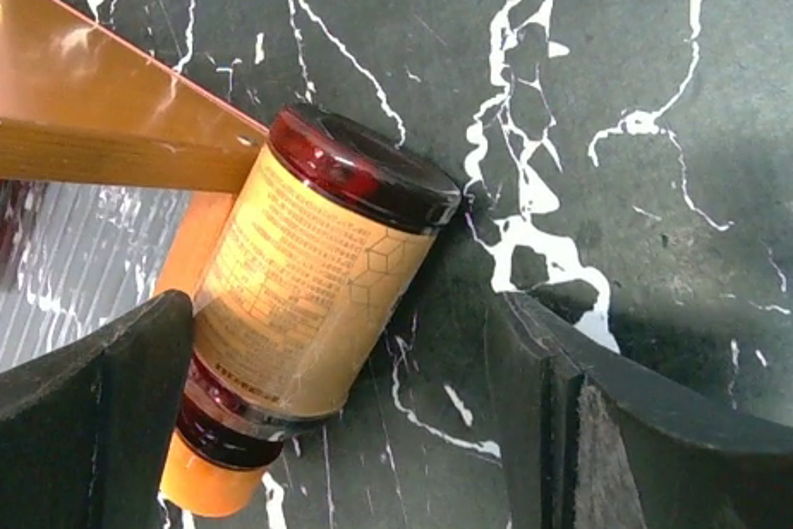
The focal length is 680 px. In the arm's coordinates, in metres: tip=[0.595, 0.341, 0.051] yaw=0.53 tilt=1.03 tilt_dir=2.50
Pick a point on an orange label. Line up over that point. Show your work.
Orange label: pixel (308, 277)
Where the gripper would land: (338, 303)
Error right in the image ≈ 0.003 m
Error up in the image ≈ 0.007 m
Image right, in the arm's axes = (cos(yaw), sin(yaw)) = (cos(0.53), sin(0.53)) = (0.863, 0.506)
Image up, in the arm's axes = (-sin(yaw), cos(yaw)) = (-0.506, 0.863)
Move = error right · image right + error up · image up = 0.003 · (0.863, 0.506) + 0.007 · (-0.506, 0.863) = (-0.001, 0.008) m
Target = tip + move = (0.595, 0.341) + (-0.001, 0.008) = (0.594, 0.349) m
Length of the move = √((-0.001)² + 0.008²) = 0.008 m
Already lined up (within 0.02 m)? 0.008 < 0.02, so yes
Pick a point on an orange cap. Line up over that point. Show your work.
Orange cap: pixel (208, 488)
Where the gripper would land: (338, 303)
Error right in the image ≈ -0.034 m
Error up in the image ≈ -0.045 m
Image right, in the arm's axes = (cos(yaw), sin(yaw)) = (cos(0.53), sin(0.53)) = (0.863, 0.506)
Image up, in the arm's axes = (-sin(yaw), cos(yaw)) = (-0.506, 0.863)
Move = error right · image right + error up · image up = -0.034 · (0.863, 0.506) + (-0.045) · (-0.506, 0.863) = (-0.007, -0.056) m
Target = tip + move = (0.595, 0.341) + (-0.007, -0.056) = (0.588, 0.285) m
Length of the move = √((-0.007)² + (-0.056)²) = 0.056 m
Already lined up (within 0.02 m)? 0.056 ≥ 0.02, so no
